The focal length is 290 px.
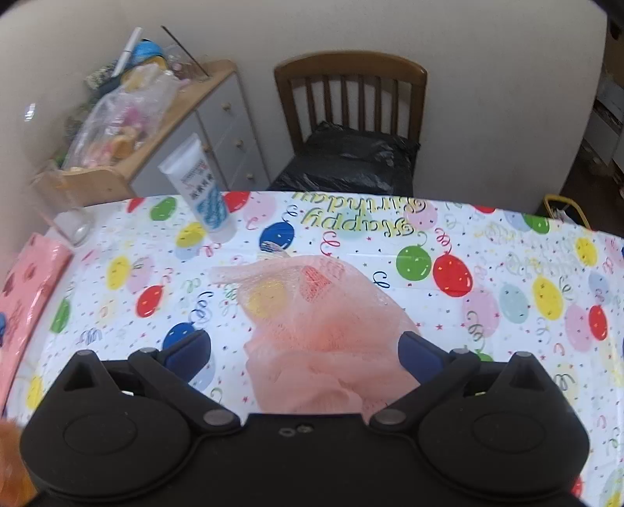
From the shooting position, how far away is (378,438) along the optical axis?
54 millimetres

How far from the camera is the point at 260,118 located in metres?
0.883

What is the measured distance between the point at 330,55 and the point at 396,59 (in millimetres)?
181

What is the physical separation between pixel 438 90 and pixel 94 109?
2.959ft

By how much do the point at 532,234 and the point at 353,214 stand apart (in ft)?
0.703

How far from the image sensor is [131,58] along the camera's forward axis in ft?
1.828

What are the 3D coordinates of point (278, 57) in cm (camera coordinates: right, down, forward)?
(-8.4, -61.6, 69.7)

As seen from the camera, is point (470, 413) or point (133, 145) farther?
point (133, 145)

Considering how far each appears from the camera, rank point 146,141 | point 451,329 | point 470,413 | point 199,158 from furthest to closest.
point 146,141, point 199,158, point 451,329, point 470,413

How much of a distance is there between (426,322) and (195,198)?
23.4cm

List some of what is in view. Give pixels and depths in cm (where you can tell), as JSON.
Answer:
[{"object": "soft pink mesh net", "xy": [320, 324]}, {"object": "black plastic bag", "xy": [351, 160], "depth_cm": 74.1}, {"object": "brown wooden chair", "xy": [351, 64], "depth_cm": 65.5}]

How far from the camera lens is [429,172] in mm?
944

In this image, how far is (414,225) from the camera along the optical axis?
28.6 centimetres

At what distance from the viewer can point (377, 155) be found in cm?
72.8

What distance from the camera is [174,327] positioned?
0.258 m

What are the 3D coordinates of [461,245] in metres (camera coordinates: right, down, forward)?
(0.155, -0.020, 0.263)

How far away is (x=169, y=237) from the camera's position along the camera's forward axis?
33.1 centimetres

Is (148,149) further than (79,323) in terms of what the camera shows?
Yes
